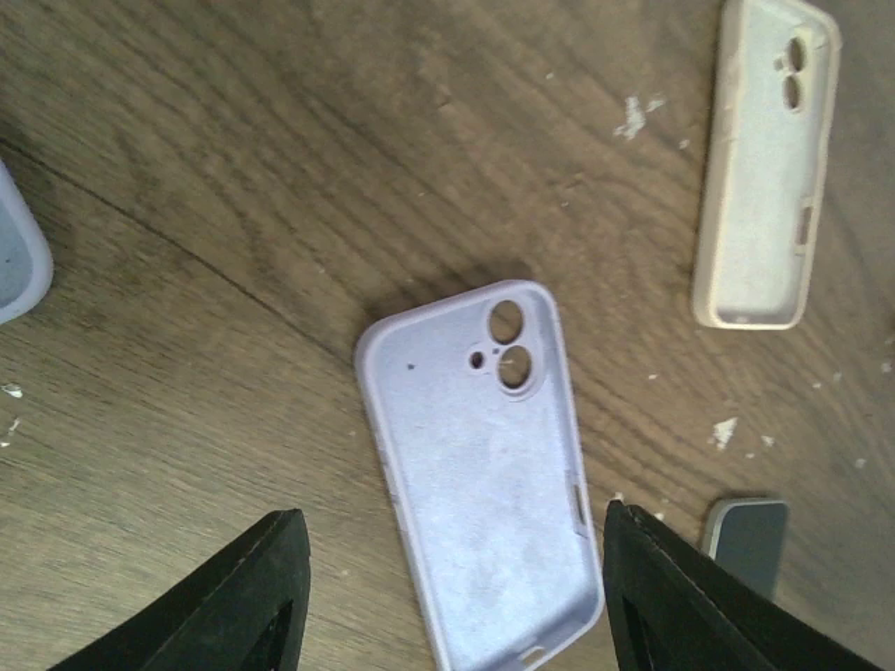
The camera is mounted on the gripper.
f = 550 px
Q: Would the centre of the photo get closer to the beige case seen at (778, 59) if the beige case seen at (778, 59) were nudged slightly leftward?
A: Yes.
Q: If the camera image were accidentally flipped horizontally once, which side of the gripper would the phone seen at (744, 527) be on, right or left?
A: Left.
Q: If you faced the camera, which of your ears, left or right, would be farther from the phone seen at (744, 527)?
A: Right.
